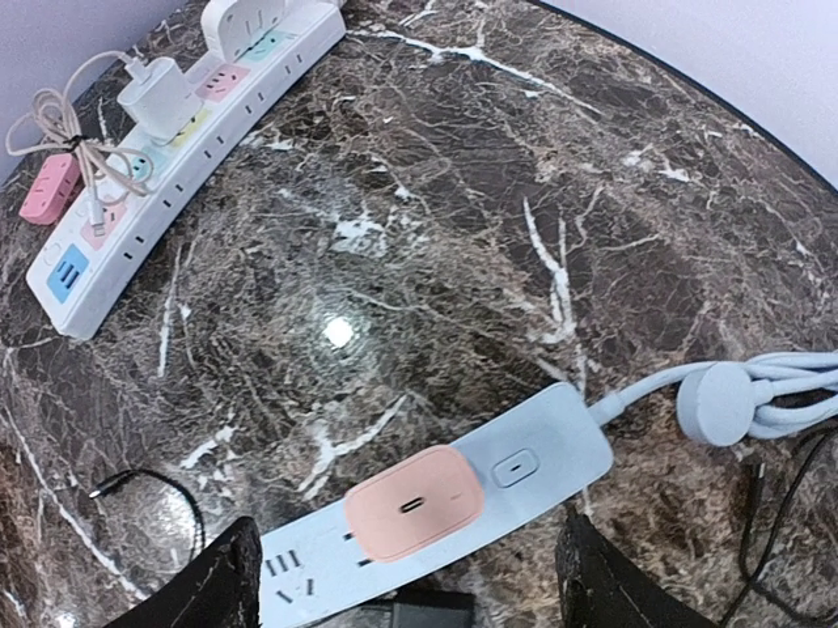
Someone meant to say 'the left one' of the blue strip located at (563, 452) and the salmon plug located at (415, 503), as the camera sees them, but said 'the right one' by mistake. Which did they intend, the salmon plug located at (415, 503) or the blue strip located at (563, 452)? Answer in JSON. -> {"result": "the salmon plug"}
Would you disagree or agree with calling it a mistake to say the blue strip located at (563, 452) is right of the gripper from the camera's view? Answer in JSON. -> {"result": "disagree"}
